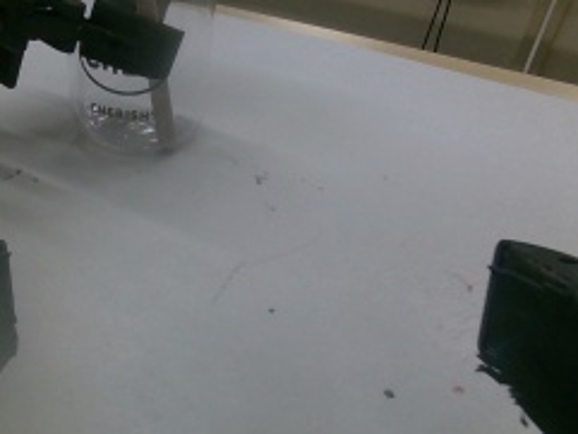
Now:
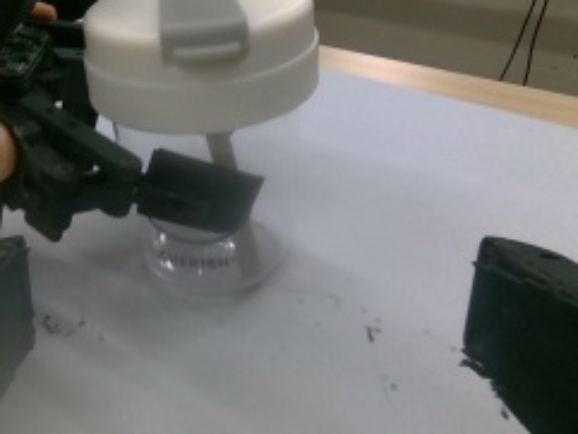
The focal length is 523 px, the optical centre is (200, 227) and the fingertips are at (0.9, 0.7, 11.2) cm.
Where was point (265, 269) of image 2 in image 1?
[178, 138]
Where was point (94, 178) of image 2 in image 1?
[47, 12]
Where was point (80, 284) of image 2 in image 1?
[19, 146]
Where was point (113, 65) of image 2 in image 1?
out of view
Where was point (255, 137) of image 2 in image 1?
[179, 10]
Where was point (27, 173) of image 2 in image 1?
out of view
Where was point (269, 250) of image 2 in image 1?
[182, 125]
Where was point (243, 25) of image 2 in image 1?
out of view
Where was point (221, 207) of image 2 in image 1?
[150, 50]
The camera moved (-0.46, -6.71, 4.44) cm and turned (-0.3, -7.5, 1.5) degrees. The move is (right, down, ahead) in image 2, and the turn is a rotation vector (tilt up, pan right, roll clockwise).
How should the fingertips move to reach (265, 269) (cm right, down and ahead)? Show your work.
Match in image 1: (178, 138)
Lens distortion: small
Without the rotation = (178, 138) rotated by (0.3, 7.5, -1.5) degrees = (244, 135)
Disparity in y = 135 − 269 = -134 px
Pixels from centre = 135 − 227 = -92 px
Depth = (focal length × move down − pixels from centre × move ahead) ÷ disparity = (523 × (-6.71) − (-92) × 4.44) ÷ (-134) = (-3509.33 − (-408.48)) ÷ (-134) = -3100.85 ÷ (-134) = 23.1 cm
Right of the camera = (x − centre x) × depth ÷ focal length = (265 − 200) × 23.1 ÷ 523 = 2.9 cm
Down from the camera = (y − centre y) × depth ÷ focal length = (269 − 227) × 23.1 ÷ 523 = 1.9 cm
From the fingertips = (right, down, depth) − fingertips = (2.9, 1.9, 23.1) − (0.9, 0.7, 11.2) = (2.0, 1.2, 11.9) cm
Would the fingertips close on that exact spot? no
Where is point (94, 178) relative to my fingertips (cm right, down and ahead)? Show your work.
Match in image 1: (47, 12)
Lens distortion: small
Without the rotation = (47, 12) rotated by (0.3, 7.5, -1.5) degrees = (113, 18)
Disparity in y = 18 − 178 = -160 px
Pixels from centre = 18 − 227 = -209 px
Depth = (focal length × move down − pixels from centre × move ahead) ÷ disparity = (523 × (-6.71) − (-209) × 4.44) ÷ (-160) = (-3509.33 − (-927.96)) ÷ (-160) = -2581.37 ÷ (-160) = 16.1 cm
Right of the camera = (x − centre x) × depth ÷ focal length = (94 − 200) × 16.1 ÷ 523 = -3.3 cm
Down from the camera = (y − centre y) × depth ÷ focal length = (178 − 227) × 16.1 ÷ 523 = -1.5 cm
From the fingertips = (right, down, depth) − fingertips = (-3.3, -1.5, 16.1) − (0.9, 0.7, 11.2) = (-4.2, -2.2, 4.9) cm
Would the fingertips close on that exact spot? no
